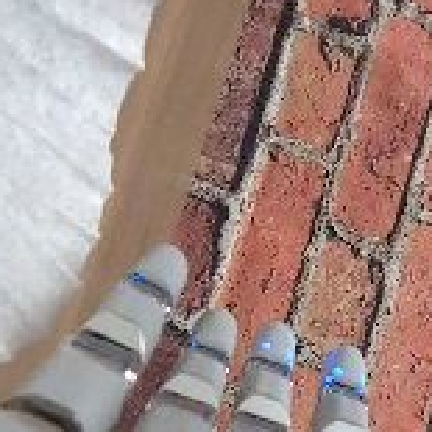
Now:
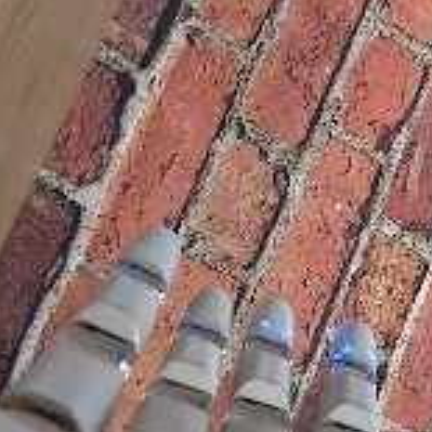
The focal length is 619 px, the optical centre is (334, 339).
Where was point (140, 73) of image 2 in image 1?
[231, 198]
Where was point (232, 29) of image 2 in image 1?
[310, 138]
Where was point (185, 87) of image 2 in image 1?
[274, 202]
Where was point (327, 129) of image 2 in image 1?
[414, 215]
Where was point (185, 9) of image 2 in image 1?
[264, 129]
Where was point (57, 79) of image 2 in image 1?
[161, 224]
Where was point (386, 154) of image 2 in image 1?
out of view
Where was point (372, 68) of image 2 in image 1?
out of view
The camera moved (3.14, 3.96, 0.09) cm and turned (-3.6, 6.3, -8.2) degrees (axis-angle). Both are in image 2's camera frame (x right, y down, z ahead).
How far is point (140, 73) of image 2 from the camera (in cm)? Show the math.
Same point in image 1: (231, 198)
Lens distortion: small, but non-square pixels can throw off triangulation
Estimated depth ≈ 48.8 cm
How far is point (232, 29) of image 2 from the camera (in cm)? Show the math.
Same point in image 1: (310, 138)
Lens distortion: small, but non-square pixels can throw off triangulation
Estimated depth ≈ 50.4 cm
